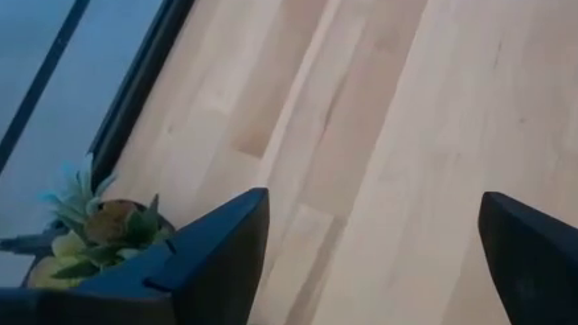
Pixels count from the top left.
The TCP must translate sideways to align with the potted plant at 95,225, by 176 mm to the left.
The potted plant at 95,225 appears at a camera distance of 291 mm.
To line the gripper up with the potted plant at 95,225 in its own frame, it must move 100 mm down.
